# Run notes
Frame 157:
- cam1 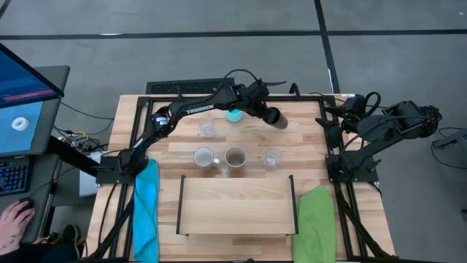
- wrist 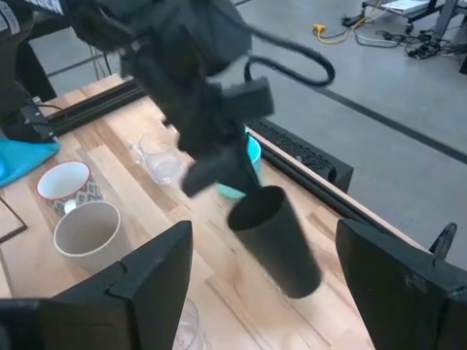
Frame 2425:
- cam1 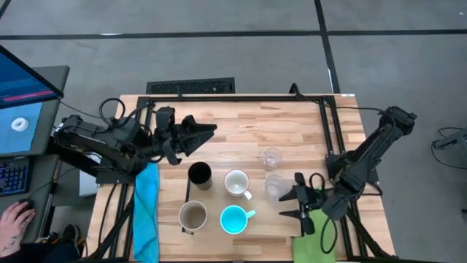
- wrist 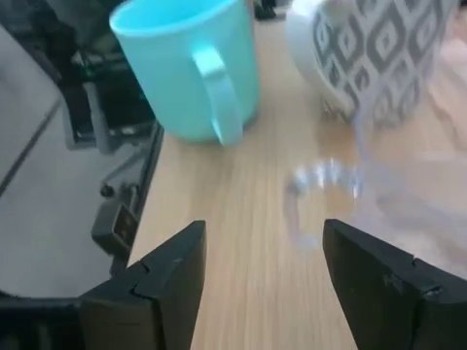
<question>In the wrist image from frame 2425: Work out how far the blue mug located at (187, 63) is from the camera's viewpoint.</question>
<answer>It's 0.175 metres away.</answer>
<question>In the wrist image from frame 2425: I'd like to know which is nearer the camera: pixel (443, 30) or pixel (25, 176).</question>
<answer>It looks like pixel (443, 30) is nearer.</answer>
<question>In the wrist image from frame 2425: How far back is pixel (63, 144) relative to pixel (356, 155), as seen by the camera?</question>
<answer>About 1.874 metres.</answer>
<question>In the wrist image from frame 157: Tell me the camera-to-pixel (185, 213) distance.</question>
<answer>Pixel (185, 213) sits about 0.568 metres away.</answer>
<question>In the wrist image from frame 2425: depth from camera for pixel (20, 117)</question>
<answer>Somewhere near 2.478 metres.</answer>
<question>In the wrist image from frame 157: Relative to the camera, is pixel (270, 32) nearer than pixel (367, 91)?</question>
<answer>no</answer>
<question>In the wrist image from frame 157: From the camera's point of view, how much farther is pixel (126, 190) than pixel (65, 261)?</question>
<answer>About 0.100 metres further away.</answer>
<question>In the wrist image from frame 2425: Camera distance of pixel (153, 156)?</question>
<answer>Somewhere near 0.481 metres.</answer>
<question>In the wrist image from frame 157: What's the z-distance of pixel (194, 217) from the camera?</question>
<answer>It's 0.562 metres away.</answer>
